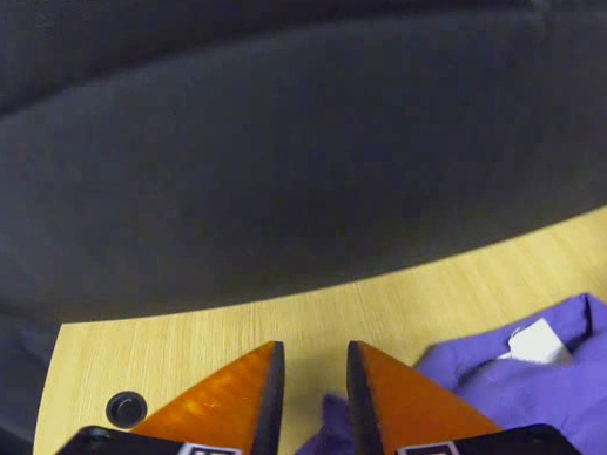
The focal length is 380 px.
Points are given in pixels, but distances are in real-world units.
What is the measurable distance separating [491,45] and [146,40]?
0.644 ft

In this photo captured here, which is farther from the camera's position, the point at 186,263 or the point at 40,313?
the point at 40,313

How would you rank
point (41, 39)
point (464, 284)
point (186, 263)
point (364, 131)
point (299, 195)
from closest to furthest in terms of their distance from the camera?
point (41, 39) → point (364, 131) → point (299, 195) → point (186, 263) → point (464, 284)

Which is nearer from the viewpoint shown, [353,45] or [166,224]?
[353,45]

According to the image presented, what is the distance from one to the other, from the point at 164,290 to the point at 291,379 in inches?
6.59

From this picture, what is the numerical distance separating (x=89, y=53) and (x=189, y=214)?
0.149 meters

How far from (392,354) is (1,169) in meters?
0.396

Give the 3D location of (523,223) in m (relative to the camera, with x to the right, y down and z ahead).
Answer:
(0.241, -0.001, 0.362)

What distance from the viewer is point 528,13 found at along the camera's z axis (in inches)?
6.28

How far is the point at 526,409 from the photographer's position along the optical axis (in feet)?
0.881

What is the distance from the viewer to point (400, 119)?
22.1 cm

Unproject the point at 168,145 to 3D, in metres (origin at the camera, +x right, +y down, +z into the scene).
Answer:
(-0.083, -0.056, 0.214)

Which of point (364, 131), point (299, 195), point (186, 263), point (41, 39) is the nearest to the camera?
point (41, 39)

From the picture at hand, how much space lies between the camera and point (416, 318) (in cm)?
38.3

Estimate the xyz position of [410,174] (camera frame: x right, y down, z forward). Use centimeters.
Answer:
(7.9, -4.4, 26.5)

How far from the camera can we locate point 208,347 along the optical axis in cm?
40.5

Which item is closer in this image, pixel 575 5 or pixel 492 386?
pixel 575 5

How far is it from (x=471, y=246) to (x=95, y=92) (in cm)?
38.7

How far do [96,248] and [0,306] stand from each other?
0.267 m

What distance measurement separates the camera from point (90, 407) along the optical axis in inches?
13.95

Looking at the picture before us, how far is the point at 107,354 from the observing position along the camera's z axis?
413 millimetres

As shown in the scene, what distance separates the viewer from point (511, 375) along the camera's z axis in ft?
0.986

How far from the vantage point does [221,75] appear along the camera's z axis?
0.181m
